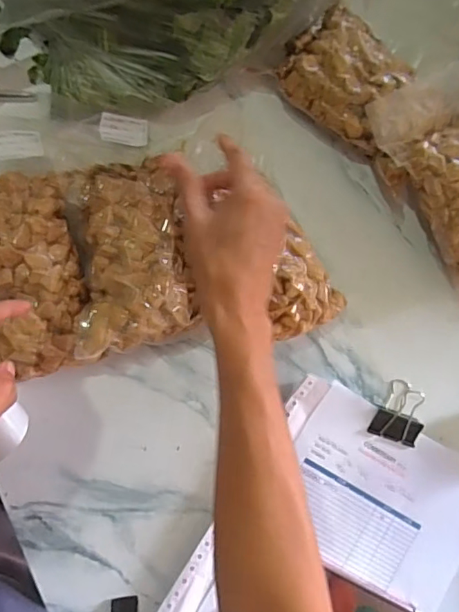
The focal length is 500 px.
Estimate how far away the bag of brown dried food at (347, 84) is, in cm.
47.9
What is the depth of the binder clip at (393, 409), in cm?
49.6
